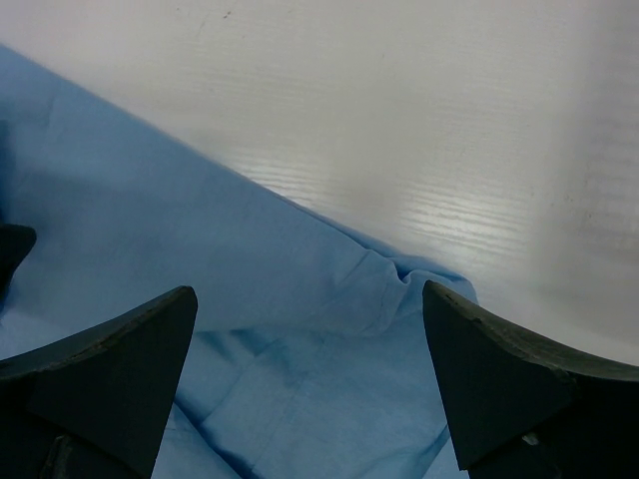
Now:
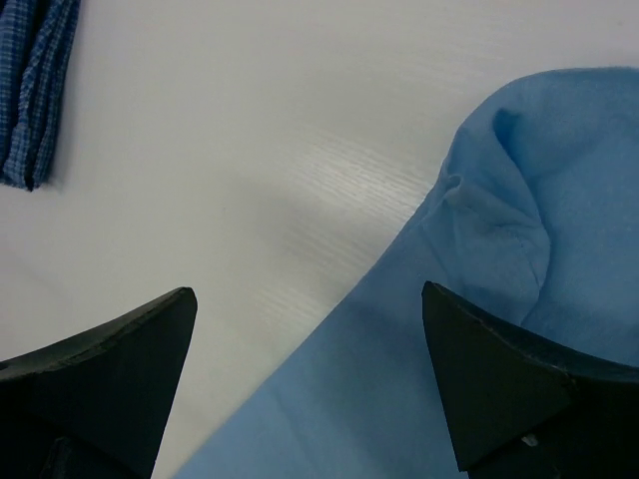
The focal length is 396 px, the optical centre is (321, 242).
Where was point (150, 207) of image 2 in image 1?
out of view
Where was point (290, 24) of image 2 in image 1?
out of view
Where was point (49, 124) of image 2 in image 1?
out of view
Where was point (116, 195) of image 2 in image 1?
out of view
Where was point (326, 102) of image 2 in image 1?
out of view
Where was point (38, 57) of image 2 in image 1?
out of view
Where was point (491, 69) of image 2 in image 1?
out of view
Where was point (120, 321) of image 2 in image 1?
on the gripper
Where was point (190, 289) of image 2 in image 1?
on the gripper
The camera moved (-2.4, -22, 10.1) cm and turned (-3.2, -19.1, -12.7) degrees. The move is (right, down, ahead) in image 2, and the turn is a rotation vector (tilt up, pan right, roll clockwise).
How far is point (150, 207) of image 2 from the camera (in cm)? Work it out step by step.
In image 1: out of view, so can't triangulate
Depth by eye ≈ 26.1 cm
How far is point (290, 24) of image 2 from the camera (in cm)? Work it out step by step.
In image 1: out of view, so can't triangulate
Depth by eye ≈ 20.3 cm
